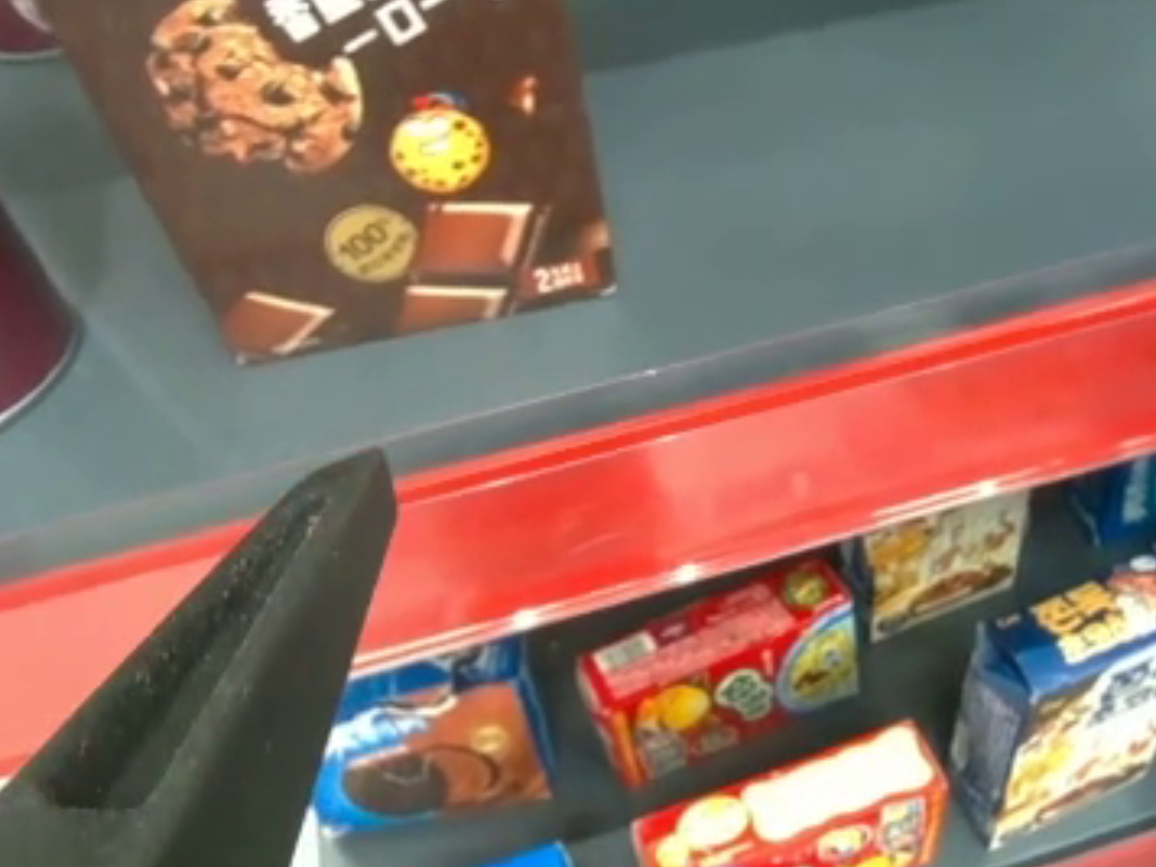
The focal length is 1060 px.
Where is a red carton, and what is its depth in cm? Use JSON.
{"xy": [745, 660], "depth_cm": 60.1}
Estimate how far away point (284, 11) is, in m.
0.206
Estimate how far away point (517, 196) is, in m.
0.250
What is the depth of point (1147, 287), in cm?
27.2
